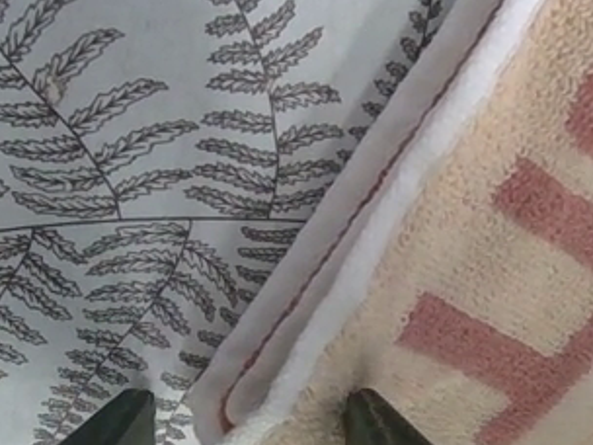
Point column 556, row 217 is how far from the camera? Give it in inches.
Depth: 5.6 inches.

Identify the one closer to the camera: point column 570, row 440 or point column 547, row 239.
The closer one is point column 547, row 239.

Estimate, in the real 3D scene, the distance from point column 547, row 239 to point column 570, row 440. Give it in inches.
The distance is about 2.1 inches.

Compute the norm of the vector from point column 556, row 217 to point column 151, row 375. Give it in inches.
The distance is about 2.9 inches.

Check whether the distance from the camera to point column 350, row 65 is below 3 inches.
no

